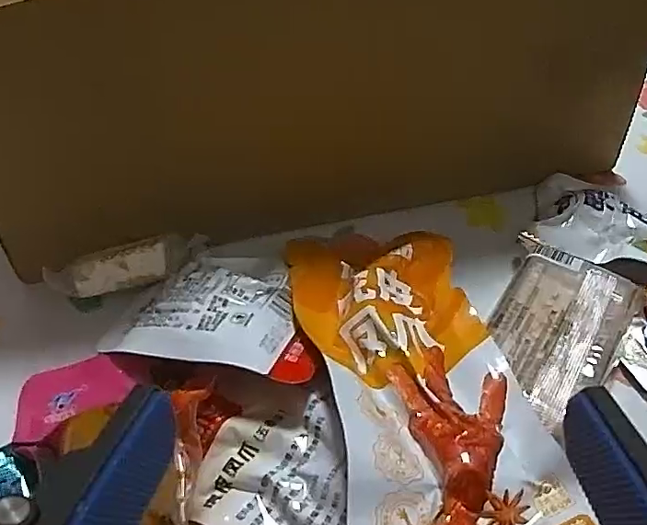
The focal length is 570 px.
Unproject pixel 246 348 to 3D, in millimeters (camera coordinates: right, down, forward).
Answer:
(-24, 26, 173)

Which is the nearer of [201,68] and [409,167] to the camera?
[201,68]

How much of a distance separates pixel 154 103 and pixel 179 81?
12 millimetres

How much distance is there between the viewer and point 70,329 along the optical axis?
0.21 metres

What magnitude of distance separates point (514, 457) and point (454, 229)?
13.0 centimetres

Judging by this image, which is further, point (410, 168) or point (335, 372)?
point (410, 168)

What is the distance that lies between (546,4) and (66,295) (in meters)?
0.23

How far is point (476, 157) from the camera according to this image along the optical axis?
0.805 feet

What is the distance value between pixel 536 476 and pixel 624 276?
11.8 cm

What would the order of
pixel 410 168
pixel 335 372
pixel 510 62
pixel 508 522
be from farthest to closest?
pixel 410 168, pixel 510 62, pixel 335 372, pixel 508 522

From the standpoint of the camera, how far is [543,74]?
8.59 inches

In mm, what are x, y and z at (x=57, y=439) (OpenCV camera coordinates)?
(-79, 52, 147)

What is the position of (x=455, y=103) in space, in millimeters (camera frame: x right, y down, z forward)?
(53, -65, 219)

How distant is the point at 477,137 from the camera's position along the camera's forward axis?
236 mm

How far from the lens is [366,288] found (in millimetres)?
193

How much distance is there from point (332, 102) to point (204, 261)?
0.254 feet

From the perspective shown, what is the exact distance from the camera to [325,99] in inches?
8.00

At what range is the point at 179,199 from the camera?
0.719 ft

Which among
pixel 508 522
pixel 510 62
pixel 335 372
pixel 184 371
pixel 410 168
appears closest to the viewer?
pixel 508 522

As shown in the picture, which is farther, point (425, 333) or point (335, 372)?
point (425, 333)

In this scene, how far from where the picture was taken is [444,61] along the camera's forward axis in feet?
0.66

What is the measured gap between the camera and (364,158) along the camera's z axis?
230mm

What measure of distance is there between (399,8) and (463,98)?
2.07 inches
